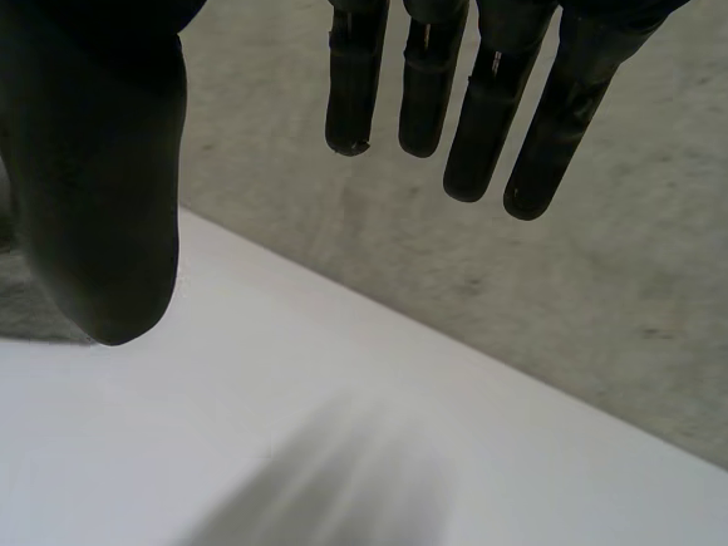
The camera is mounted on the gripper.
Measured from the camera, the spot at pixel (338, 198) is 66.1 centimeters away.
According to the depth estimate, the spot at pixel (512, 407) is 52.1 centimeters from the camera.
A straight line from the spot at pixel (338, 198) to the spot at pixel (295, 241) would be 8.6 centimeters long.
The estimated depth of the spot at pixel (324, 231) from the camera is 67.2 centimeters.
